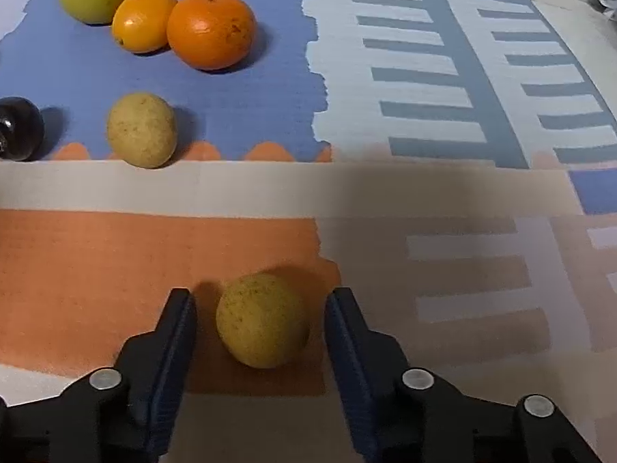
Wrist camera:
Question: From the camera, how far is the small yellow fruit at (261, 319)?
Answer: Approx. 10.4 centimeters.

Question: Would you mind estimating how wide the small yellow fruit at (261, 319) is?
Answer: Approx. 2.6 centimeters.

